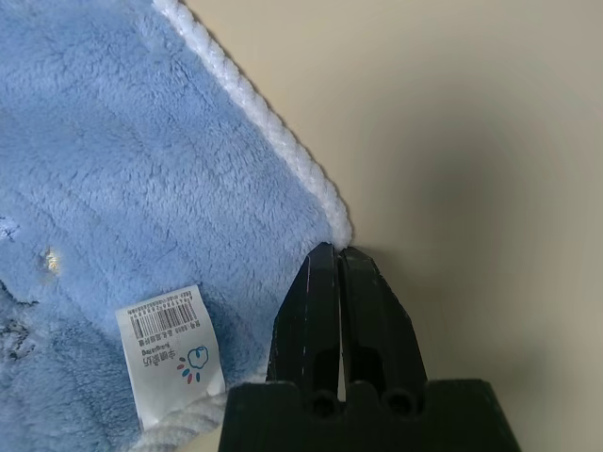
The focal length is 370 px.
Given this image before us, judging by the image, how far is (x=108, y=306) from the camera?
4.75 inches

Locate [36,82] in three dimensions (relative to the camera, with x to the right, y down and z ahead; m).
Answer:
(-0.086, -0.046, 0.121)

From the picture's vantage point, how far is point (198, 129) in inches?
5.06

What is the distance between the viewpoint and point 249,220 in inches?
5.03

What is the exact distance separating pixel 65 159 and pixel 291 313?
9.2 cm

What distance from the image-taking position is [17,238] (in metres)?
0.119

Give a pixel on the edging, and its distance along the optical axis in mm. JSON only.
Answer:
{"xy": [282, 141], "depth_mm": 129}

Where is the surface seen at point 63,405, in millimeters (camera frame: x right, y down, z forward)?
(-74, 57, 117)

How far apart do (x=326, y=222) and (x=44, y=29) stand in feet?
0.367

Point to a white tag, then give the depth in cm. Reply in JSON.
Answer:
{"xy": [170, 348], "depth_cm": 11.5}

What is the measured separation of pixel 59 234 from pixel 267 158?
0.072 metres

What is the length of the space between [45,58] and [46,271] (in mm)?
69

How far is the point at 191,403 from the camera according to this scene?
0.113m

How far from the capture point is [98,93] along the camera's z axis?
0.125 meters

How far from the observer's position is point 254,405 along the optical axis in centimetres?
6.3

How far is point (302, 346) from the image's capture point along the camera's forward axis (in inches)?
3.24
